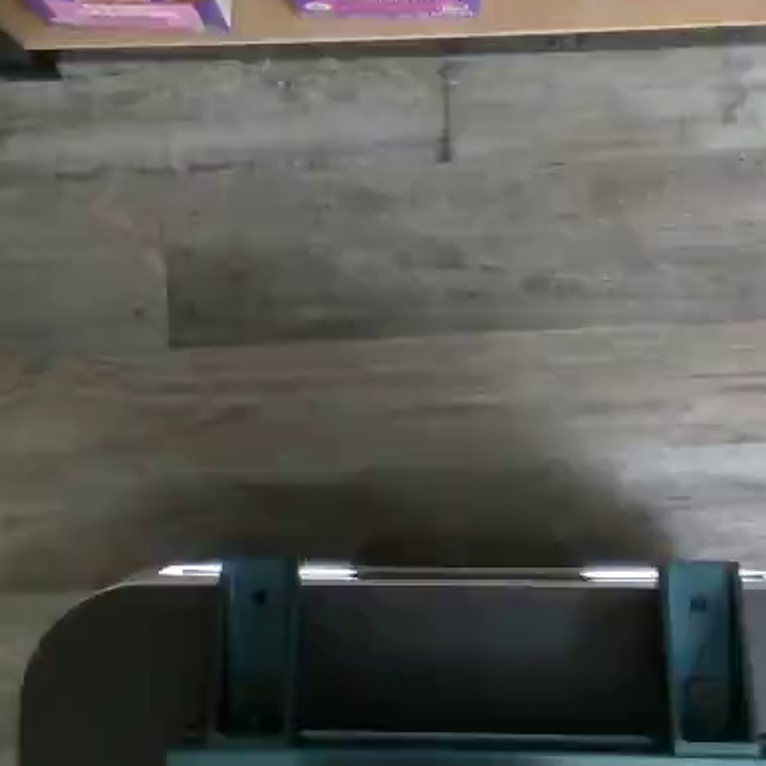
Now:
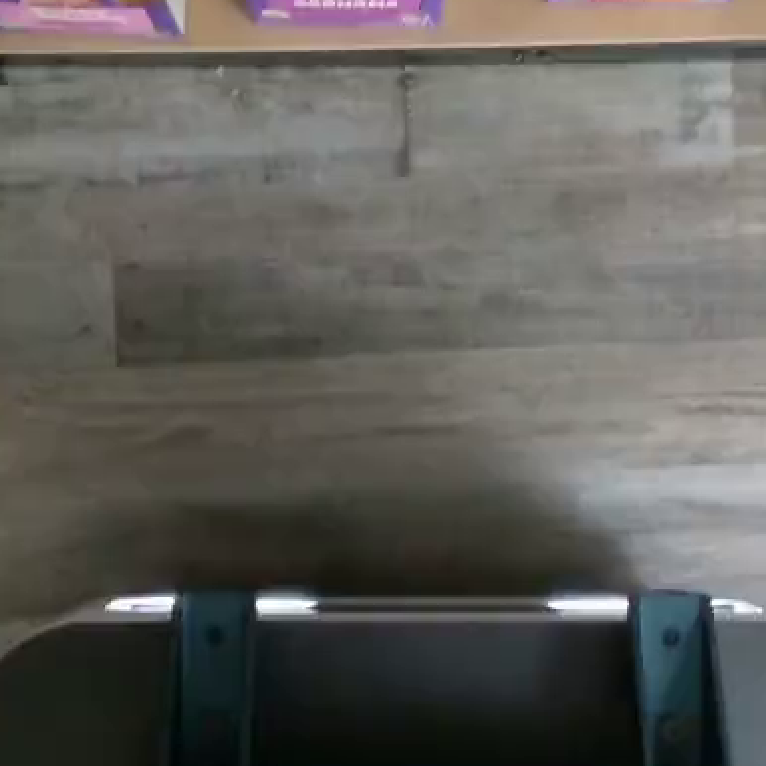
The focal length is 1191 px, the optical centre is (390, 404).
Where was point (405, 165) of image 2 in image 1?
[447, 152]
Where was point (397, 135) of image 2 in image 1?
[439, 123]
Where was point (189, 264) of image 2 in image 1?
[238, 250]
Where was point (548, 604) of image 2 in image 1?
[581, 573]
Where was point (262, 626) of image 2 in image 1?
[305, 589]
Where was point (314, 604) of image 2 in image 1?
[355, 571]
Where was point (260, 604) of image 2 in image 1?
[303, 569]
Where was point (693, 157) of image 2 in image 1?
[732, 141]
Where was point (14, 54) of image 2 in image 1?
[73, 49]
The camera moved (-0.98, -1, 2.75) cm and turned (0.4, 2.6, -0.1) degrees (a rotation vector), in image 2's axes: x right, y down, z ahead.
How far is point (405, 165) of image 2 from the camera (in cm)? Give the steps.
Same point in image 1: (447, 152)
Lens distortion: small
Without the rotation = (447, 152) rotated by (-0.4, -2.6, 0.1) degrees = (393, 161)
Shift in x = 393 - 405 = -12 px
Pixels from centre = 393 - 390 = 3 px
Depth = (focal length * move right - pixels from centre * move ahead) / shift = (1191 * (-0.98) - 3 * 2.75) / (-12) = (-1167.18 - 8.25) / (-12) = -1175.43 / (-12) = 98.0 cm
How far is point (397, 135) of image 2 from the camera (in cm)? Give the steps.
Same point in image 1: (439, 123)
Lens distortion: small
Without the rotation = (439, 123) rotated by (-0.4, -2.6, 0.1) degrees = (385, 132)
Shift in x = 385 - 397 = -12 px
Pixels from centre = 385 - 390 = -5 px
Depth = (focal length * move right - pixels from centre * move ahead) / shift = (1191 * (-0.98) - (-5) * 2.75) / (-12) = (-1167.18 - (-13.75)) / (-12) = -1153.43 / (-12) = 96.1 cm
